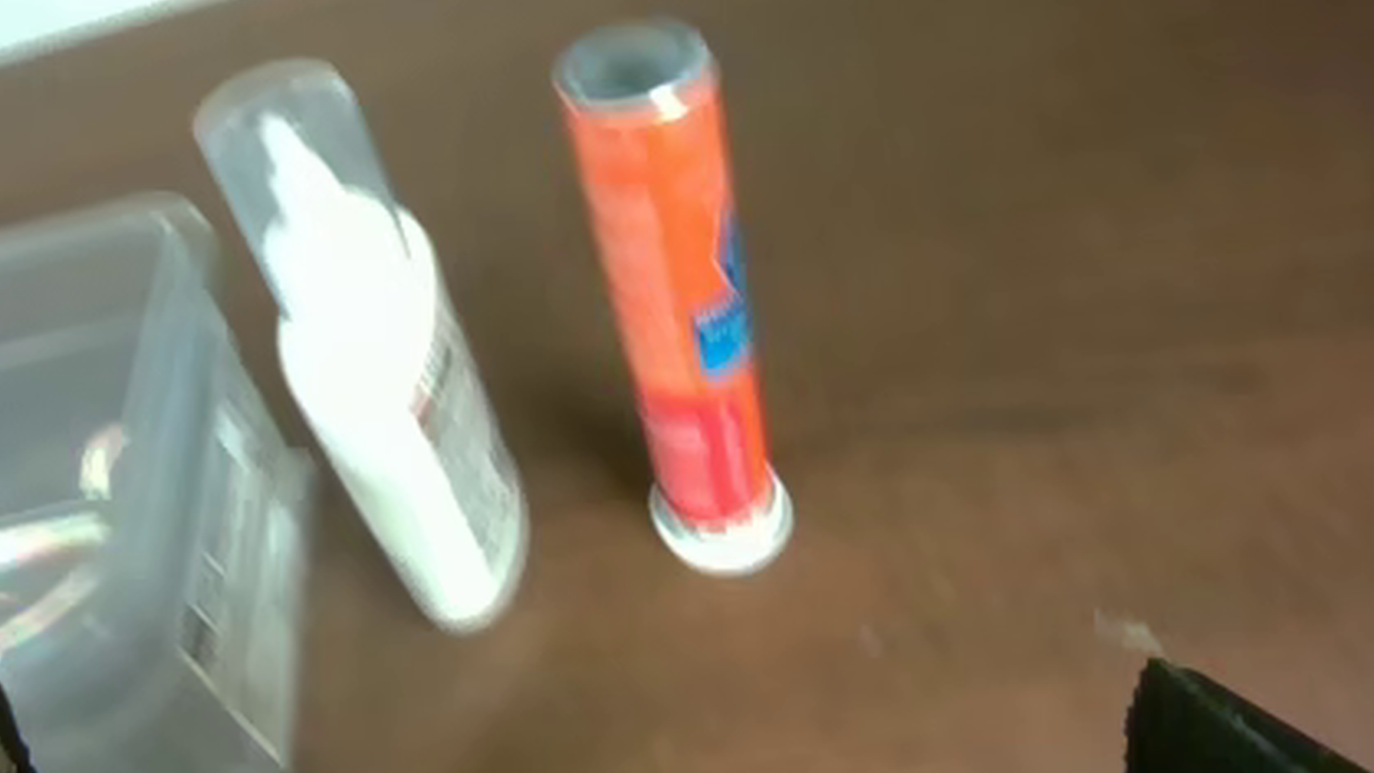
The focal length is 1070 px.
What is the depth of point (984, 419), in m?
0.287
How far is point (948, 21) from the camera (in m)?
0.417
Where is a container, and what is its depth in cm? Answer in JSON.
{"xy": [632, 70], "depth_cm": 19.1}
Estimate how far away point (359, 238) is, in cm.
21.6
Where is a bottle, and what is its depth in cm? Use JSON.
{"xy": [386, 386], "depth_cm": 22.4}
